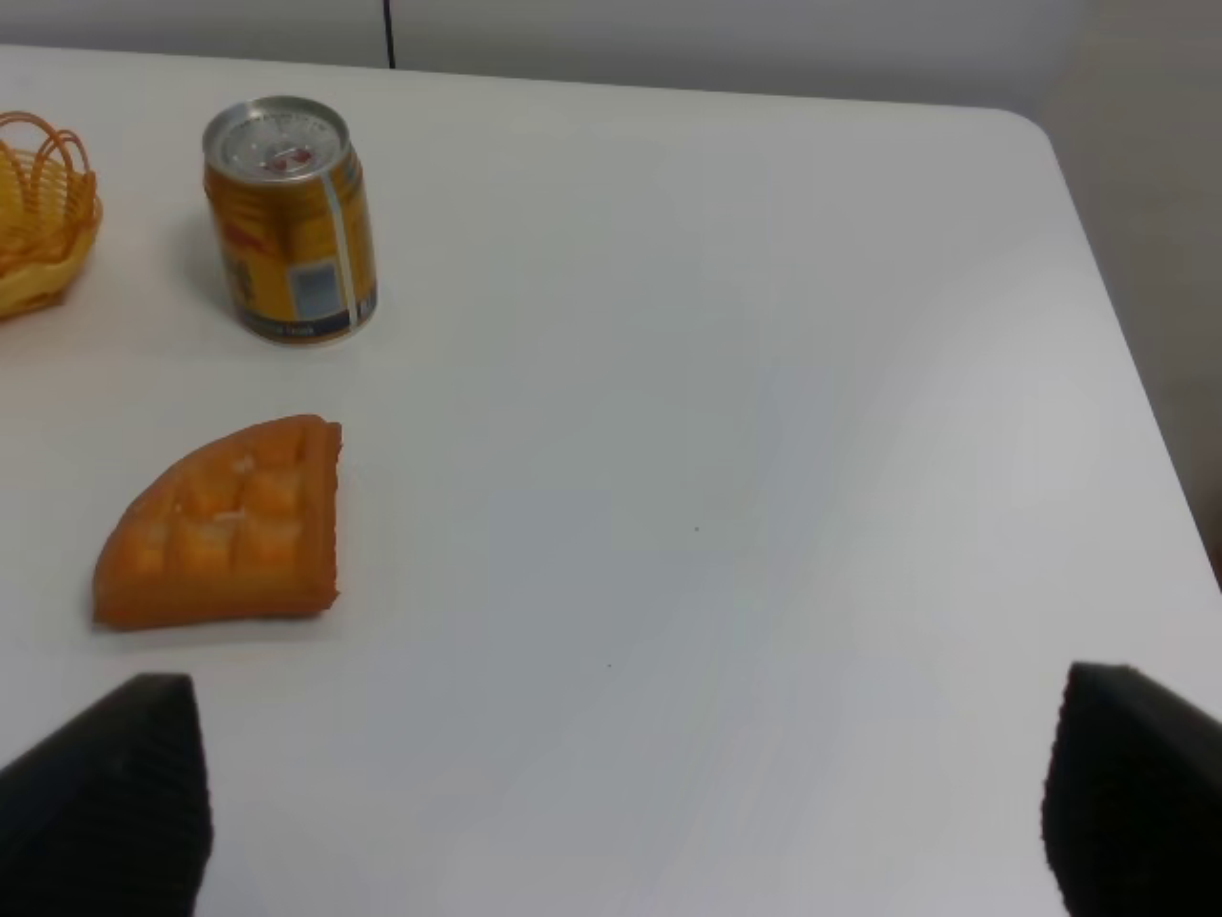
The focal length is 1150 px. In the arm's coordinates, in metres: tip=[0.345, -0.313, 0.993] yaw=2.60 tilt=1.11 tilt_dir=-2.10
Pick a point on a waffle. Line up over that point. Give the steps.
Waffle: pixel (239, 532)
Where the gripper would land: below the image
Error right in the image ≈ -0.142 m
Error up in the image ≈ 0.204 m
Image right, in the arm's axes = (cos(yaw), sin(yaw)) = (cos(2.60), sin(2.60)) = (-0.857, 0.516)
Image up, in the arm's axes = (-sin(yaw), cos(yaw)) = (-0.516, -0.857)
Move = error right * image right + error up * image up = -0.142 * (-0.857, 0.516) + 0.204 * (-0.516, -0.857) = (0.016, -0.248) m
Goal = tip + move = (0.345, -0.313) + (0.016, -0.248) = (0.361, -0.561) m
Length of the move = sqrt(0.016^2 + (-0.248)^2) = 0.249 m
Already lined up (within 0.02 m)? 0.249 >= 0.02, so no
